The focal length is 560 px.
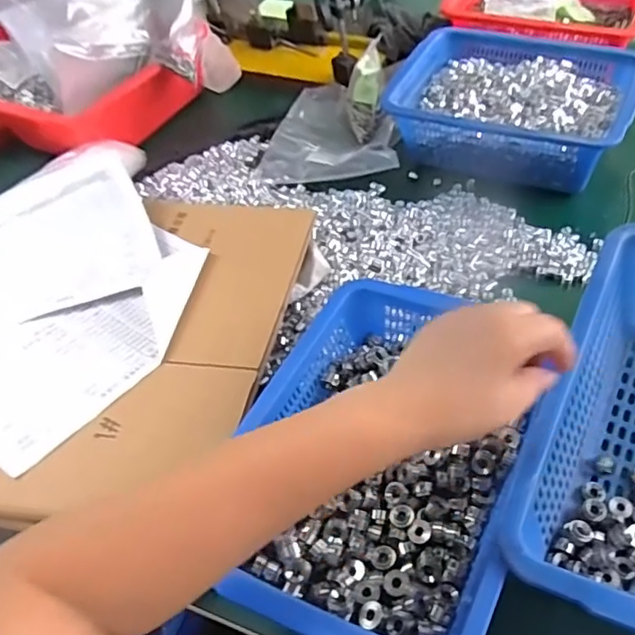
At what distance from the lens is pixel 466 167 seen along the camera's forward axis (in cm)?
77.6

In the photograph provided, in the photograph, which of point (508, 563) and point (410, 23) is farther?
point (410, 23)

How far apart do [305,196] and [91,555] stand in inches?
23.42

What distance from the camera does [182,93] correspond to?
3.188ft

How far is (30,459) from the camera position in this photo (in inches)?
20.05

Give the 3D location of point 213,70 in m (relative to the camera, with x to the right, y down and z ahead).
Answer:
(-0.157, -0.391, 1.033)

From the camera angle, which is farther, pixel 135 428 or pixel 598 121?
pixel 598 121

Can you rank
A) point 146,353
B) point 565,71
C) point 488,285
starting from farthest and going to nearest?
point 565,71, point 488,285, point 146,353

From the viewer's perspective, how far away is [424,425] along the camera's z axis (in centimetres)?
30.5

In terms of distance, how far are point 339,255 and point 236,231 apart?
0.405 feet

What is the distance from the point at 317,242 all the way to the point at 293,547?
1.275 ft

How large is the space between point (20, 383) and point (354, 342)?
31.4 cm

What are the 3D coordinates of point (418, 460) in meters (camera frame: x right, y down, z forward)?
(0.087, 0.124, 0.466)

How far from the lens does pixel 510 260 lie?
66.4 cm

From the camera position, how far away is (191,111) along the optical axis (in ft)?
3.387

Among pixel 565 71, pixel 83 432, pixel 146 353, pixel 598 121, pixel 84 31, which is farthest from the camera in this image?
pixel 84 31

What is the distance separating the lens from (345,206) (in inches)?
30.33

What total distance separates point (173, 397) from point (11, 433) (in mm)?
139

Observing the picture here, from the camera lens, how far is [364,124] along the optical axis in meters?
0.896

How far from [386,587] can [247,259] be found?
0.395 meters

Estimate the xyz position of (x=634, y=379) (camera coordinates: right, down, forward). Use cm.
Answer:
(31.5, 6.0, 51.4)

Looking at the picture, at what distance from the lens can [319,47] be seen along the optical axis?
1.065 meters
